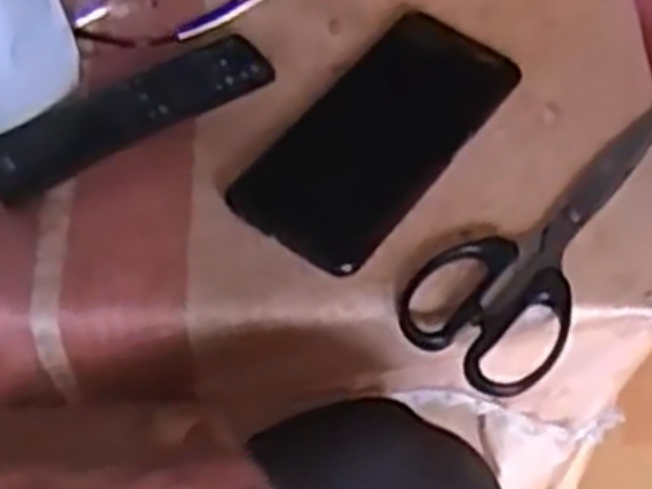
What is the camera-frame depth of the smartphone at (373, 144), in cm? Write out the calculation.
Edge pixels: (462, 33), (280, 245)
Real size across the line of sight ≈ 14.2 cm
Size in pixels = sqrt((462 - 280)^2 + (245 - 33)^2) = 279 px
Focal length ≈ 1100 px
Distance = focal length * real size / size in pixels = 1100 * 14.2 / 279 = 56.0 cm
